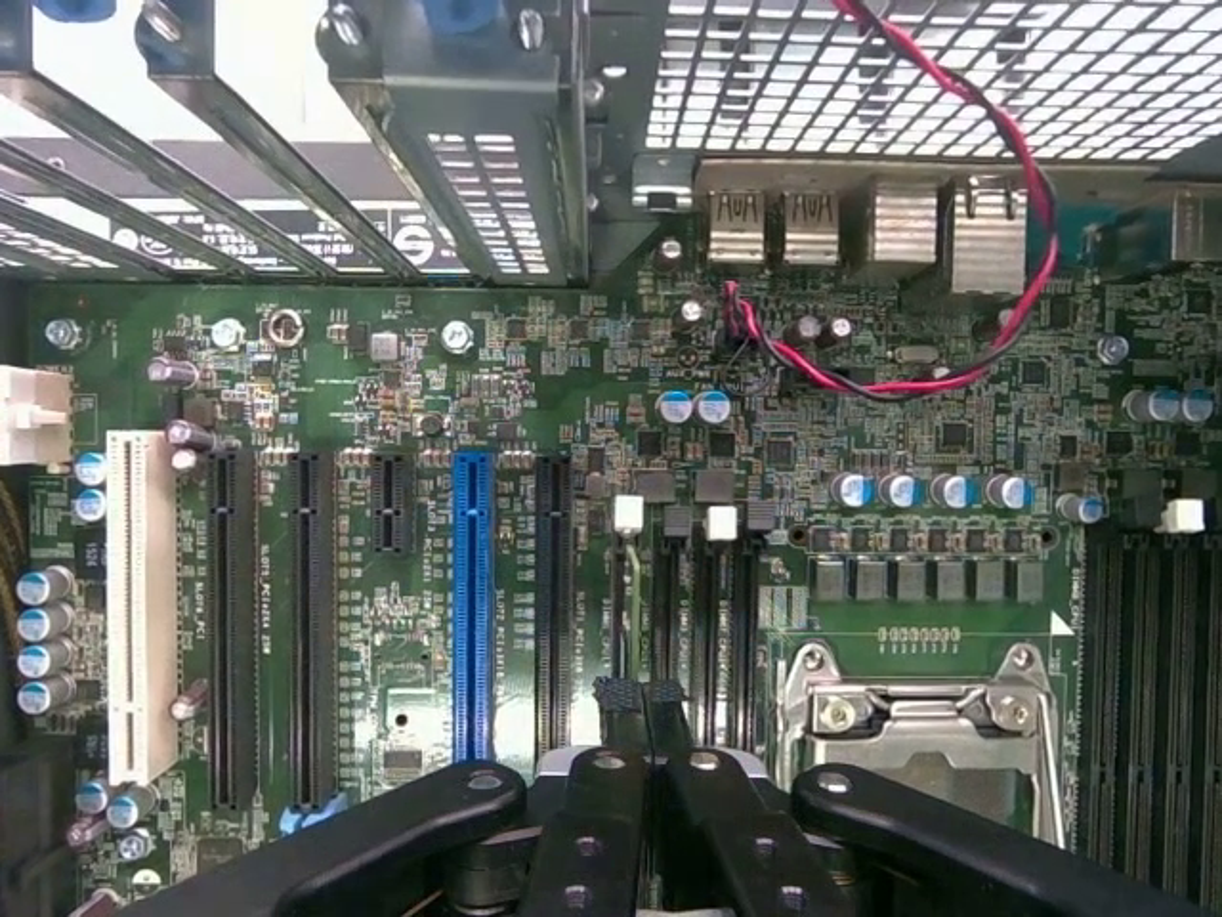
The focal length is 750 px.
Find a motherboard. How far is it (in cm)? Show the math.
Location: (358, 533)
Opposite edges: (43, 593), (1086, 543)
Apparent span = √((1086 − 43)² + (593 − 543)²) = 1044 px
Physical span ≈ 26.5 cm
Distance from the camera = focal length × physical span / apparent span = 750 × 26.5 / 1044 = 19.0 cm
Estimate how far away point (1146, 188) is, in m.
0.167
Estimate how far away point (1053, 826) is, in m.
0.196
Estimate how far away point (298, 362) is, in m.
0.190
